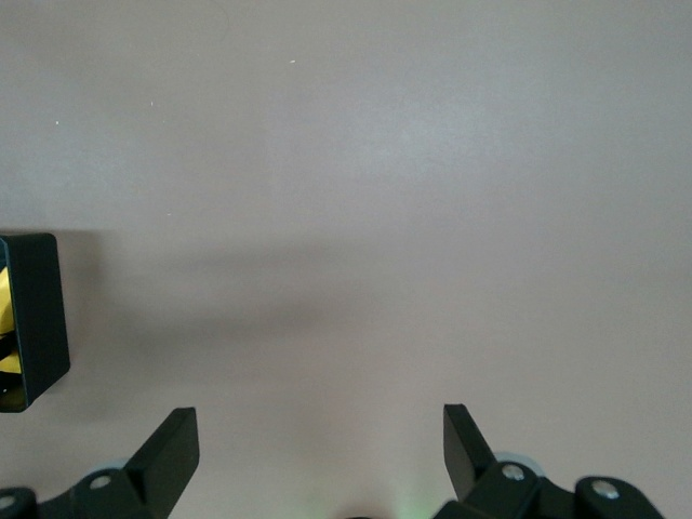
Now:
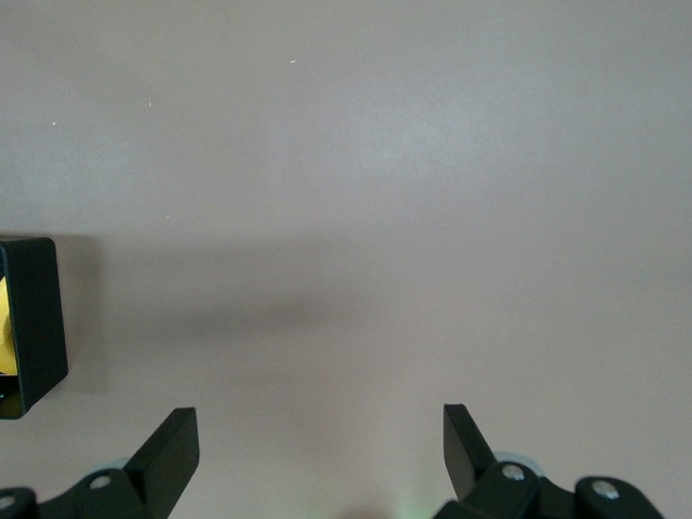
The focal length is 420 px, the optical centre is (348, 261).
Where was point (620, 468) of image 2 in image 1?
[617, 464]
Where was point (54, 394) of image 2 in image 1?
[55, 390]
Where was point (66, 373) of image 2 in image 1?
[68, 369]
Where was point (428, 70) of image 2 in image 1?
[426, 70]
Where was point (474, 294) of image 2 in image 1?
[472, 291]
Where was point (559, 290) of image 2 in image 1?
[556, 287]
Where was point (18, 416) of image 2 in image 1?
[21, 410]
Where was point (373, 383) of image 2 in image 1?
[372, 379]
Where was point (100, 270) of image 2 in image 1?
[101, 268]
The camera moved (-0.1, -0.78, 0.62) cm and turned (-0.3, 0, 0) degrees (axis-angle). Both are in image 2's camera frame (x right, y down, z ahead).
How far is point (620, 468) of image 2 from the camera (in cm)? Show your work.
Same point in image 1: (617, 464)
Lens distortion: small
With the camera's turn undone = (617, 464) rotated by (0.3, 0, 0) degrees = (616, 461)
Shift in y = 461 − 468 = -7 px, too small to triangulate
Depth by eye ≈ 65.9 cm
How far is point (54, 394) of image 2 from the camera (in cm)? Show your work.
Same point in image 1: (55, 390)
Lens distortion: small
With the camera's turn undone = (55, 390) rotated by (0.3, 0, 0) degrees = (55, 388)
Shift in y = 388 − 394 = -6 px, too small to triangulate
Depth by eye ≈ 66.0 cm
